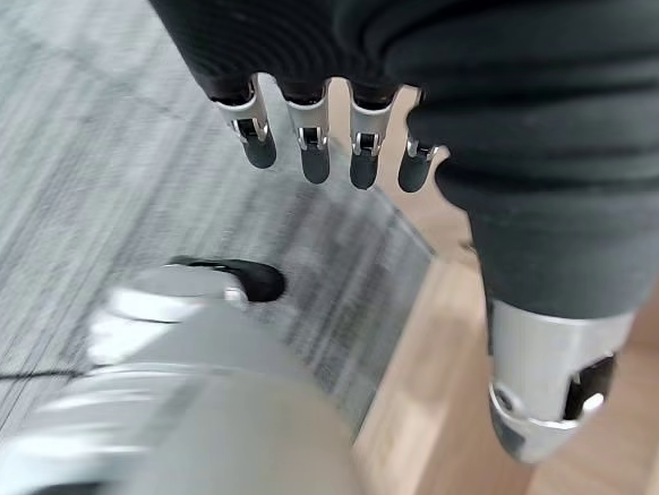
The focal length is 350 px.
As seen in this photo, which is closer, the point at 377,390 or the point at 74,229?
the point at 74,229

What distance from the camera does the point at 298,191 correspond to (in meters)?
0.633

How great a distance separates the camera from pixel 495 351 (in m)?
0.081

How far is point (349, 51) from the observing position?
0.068 meters

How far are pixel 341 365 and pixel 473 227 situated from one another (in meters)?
0.612

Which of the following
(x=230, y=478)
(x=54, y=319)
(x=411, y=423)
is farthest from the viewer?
(x=411, y=423)

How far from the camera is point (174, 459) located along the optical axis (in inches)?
4.72

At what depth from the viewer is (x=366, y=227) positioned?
0.663 meters

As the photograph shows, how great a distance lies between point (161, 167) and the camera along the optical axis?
1.907 ft

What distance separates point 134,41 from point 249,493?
0.679 meters

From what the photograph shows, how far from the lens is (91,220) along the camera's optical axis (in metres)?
0.553

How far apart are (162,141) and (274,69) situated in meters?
0.576

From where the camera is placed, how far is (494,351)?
8.2 centimetres

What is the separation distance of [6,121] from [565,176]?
2.366ft

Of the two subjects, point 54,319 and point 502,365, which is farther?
point 54,319

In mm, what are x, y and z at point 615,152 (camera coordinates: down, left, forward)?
(-12, -37, 45)

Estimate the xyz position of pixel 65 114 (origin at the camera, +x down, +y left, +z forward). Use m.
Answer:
(-0.199, 0.398, 0.554)

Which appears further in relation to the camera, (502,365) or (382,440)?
(382,440)

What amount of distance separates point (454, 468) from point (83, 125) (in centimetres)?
83.1

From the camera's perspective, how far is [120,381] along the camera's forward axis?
0.154 meters

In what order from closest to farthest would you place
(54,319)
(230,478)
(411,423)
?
(230,478) < (54,319) < (411,423)

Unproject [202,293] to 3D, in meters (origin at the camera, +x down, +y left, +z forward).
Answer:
(0.036, 0.097, 0.270)

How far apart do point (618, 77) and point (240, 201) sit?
0.599 meters
